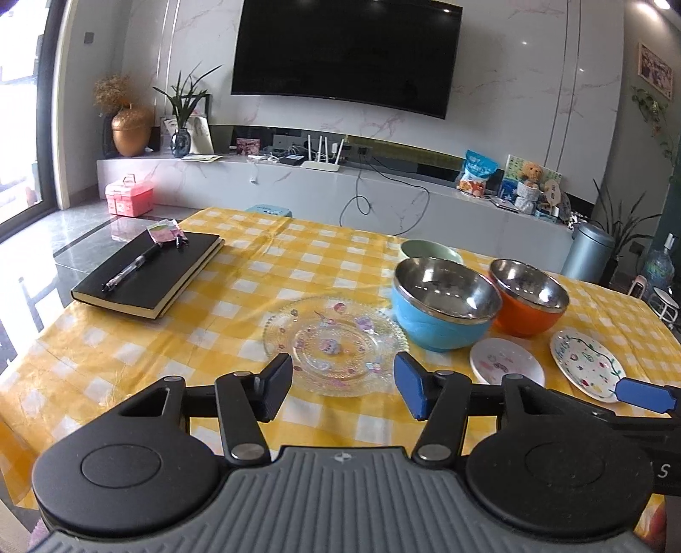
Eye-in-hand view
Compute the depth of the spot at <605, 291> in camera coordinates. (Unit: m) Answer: 0.55 m from the camera.
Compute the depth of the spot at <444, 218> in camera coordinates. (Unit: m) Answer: 1.51 m from the camera.
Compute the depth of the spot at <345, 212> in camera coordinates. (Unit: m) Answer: 1.56 m from the camera.
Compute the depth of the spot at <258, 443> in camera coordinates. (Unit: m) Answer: 0.06 m from the camera.
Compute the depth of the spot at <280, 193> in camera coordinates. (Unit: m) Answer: 1.56 m from the camera.
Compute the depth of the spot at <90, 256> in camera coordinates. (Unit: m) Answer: 1.16 m from the camera.
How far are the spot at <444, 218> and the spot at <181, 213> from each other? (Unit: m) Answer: Close to 1.40 m.
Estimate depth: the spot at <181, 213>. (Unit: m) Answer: Roughly 1.58 m.
